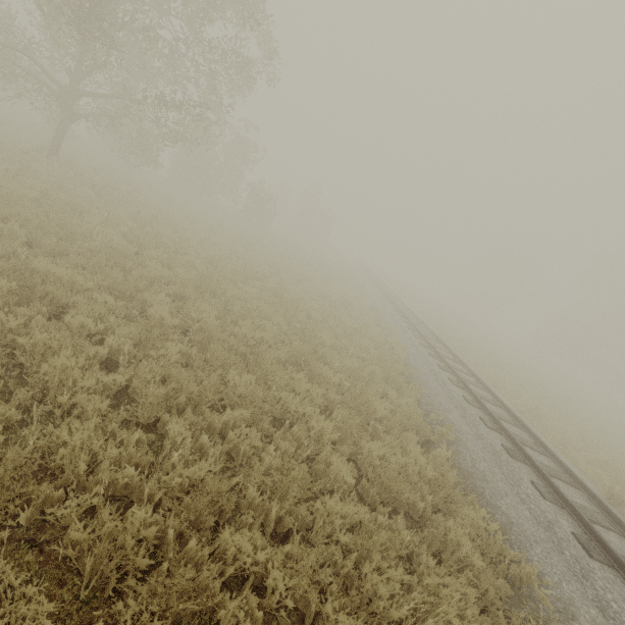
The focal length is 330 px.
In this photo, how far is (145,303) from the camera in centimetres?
722

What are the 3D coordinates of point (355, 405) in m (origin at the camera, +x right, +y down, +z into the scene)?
(0.91, 1.98, 6.99)

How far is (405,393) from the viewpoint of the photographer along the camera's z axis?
9.17 metres

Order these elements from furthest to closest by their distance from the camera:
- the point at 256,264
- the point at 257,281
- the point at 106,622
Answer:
the point at 256,264 > the point at 257,281 > the point at 106,622

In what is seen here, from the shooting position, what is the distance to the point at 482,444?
8.29 meters

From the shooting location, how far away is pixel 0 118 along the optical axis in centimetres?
1685

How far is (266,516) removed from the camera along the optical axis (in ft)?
13.3

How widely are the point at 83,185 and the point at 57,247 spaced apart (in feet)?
28.0

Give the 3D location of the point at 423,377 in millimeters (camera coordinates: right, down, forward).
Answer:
(3786, 2220, 11190)

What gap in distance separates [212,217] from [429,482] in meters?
20.7

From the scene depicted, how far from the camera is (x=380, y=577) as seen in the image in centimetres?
351

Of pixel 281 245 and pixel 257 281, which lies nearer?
pixel 257 281

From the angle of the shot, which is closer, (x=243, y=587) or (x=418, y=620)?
(x=243, y=587)

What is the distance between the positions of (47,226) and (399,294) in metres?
30.2

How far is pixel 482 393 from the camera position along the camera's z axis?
12508mm

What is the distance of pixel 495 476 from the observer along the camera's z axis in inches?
277

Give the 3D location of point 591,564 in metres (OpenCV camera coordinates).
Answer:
(4.62, 4.17, 5.50)

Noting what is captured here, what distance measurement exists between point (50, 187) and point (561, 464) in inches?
703

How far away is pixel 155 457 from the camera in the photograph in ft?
13.7

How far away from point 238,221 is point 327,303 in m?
14.1

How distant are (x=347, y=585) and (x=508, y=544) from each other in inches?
125

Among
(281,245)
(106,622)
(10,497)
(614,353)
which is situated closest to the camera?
(106,622)

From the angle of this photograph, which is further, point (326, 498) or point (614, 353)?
point (614, 353)
